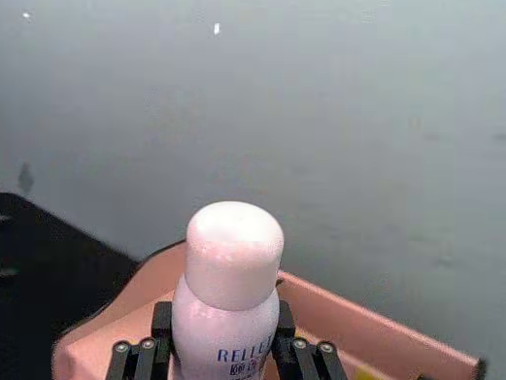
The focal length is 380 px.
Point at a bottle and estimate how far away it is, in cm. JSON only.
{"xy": [226, 300], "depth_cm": 12.3}
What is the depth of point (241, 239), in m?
0.118
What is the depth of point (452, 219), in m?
0.344
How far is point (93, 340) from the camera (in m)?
0.337
